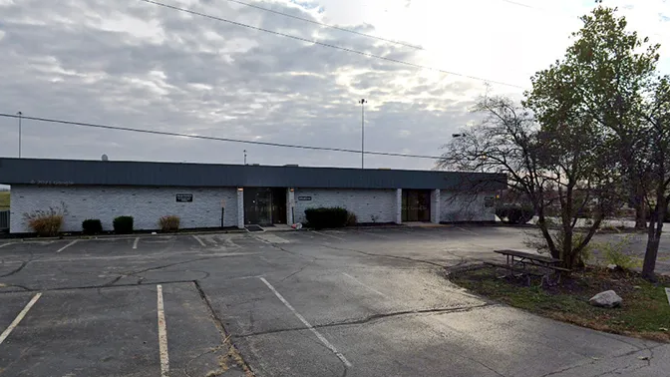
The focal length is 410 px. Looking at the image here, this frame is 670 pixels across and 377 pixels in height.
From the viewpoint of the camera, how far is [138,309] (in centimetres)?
697

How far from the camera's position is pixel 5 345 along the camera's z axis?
522 cm

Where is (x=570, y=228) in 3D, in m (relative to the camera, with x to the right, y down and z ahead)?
(6.23, 1.08, 10.94)

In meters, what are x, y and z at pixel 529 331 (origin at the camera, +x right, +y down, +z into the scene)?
(3.05, 2.25, 6.43)

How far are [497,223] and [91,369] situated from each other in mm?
29064

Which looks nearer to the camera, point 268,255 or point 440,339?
point 440,339

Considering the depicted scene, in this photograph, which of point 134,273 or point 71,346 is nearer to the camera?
point 71,346

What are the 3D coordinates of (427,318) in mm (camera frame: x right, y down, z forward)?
(1567, 2224, 6944)

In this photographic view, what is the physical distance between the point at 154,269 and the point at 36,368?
249 inches

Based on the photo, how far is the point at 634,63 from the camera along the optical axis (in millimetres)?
17946

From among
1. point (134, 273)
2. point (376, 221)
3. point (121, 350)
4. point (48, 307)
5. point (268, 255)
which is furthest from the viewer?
point (376, 221)

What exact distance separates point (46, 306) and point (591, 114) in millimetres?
15692

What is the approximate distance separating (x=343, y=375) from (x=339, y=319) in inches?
83.2

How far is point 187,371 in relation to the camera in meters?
4.58

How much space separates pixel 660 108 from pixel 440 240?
9.67 m

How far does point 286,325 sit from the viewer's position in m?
6.33

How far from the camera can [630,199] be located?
9.92 meters

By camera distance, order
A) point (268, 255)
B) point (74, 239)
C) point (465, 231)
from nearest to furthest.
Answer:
point (268, 255) < point (74, 239) < point (465, 231)

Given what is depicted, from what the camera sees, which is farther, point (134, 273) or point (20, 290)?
point (134, 273)

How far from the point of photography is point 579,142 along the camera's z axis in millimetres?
10156

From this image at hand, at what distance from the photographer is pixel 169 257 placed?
42.2 feet

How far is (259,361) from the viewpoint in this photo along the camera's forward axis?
4926 mm

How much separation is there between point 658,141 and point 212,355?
36.2 ft
